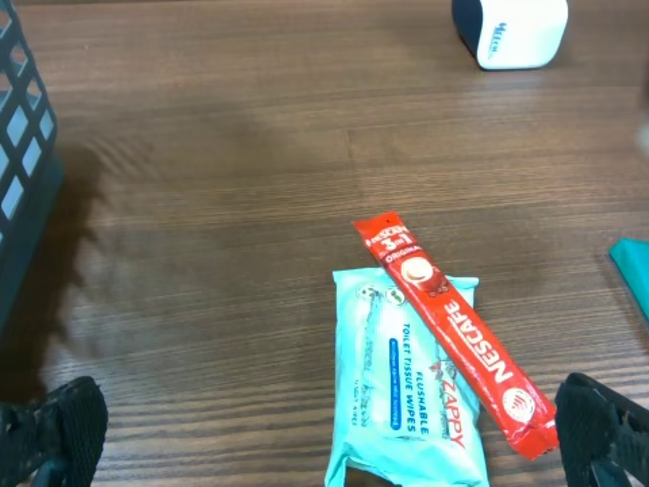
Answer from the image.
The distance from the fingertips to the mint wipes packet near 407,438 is 111mm.
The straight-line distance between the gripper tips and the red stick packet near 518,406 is 140mm.
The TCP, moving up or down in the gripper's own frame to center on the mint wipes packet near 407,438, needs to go 86mm down.
